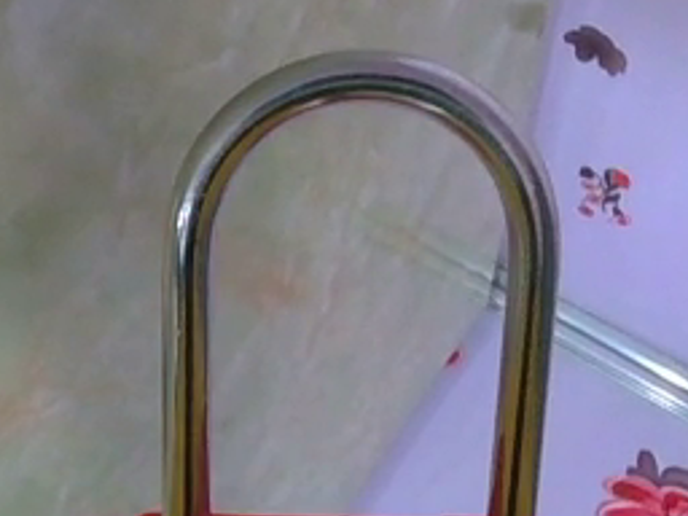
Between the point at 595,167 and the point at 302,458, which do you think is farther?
the point at 595,167

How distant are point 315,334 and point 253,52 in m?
0.220

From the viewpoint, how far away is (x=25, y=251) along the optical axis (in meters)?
0.258

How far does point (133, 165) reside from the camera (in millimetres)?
283

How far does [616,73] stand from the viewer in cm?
64.9

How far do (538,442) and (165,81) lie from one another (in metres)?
0.210

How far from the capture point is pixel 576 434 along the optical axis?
0.873 metres

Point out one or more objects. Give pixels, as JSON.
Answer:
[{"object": "closed steel shackle", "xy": [356, 90]}]

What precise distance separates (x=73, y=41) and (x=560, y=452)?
0.707m

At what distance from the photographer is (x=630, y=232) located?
2.524ft

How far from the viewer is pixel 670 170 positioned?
692mm

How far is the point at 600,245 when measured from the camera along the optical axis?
0.804 metres

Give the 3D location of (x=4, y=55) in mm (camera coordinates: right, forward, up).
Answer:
(-70, 216, 42)

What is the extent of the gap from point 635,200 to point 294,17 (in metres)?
0.470

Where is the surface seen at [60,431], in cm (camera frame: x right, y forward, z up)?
(-8.7, 32.2, -5.3)

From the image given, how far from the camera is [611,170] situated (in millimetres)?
726

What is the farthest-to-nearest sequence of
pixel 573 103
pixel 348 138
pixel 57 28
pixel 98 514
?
pixel 573 103
pixel 348 138
pixel 98 514
pixel 57 28

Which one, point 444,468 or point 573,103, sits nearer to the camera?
point 573,103
